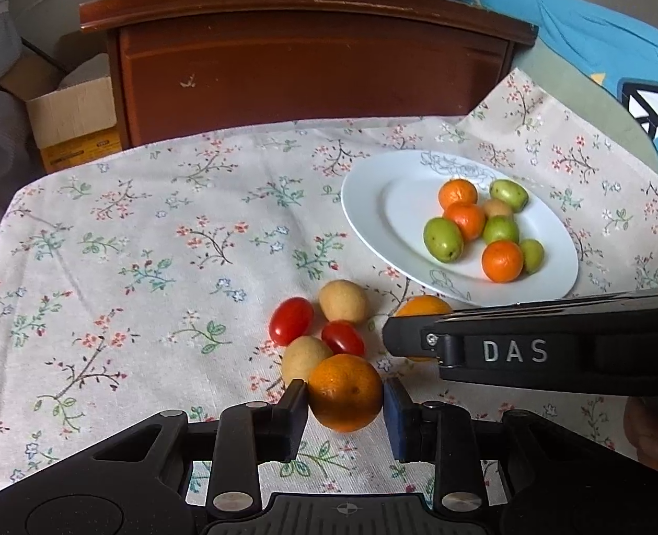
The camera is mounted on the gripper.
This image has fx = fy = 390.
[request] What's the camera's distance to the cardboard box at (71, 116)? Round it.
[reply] approx. 0.38 metres
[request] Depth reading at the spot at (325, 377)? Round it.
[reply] approx. 0.14 metres
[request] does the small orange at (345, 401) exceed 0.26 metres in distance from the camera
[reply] no
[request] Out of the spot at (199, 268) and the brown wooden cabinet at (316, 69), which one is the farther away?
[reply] the brown wooden cabinet at (316, 69)
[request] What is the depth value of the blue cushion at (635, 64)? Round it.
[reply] approx. 0.26 metres
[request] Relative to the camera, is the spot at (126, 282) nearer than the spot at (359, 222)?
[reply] yes
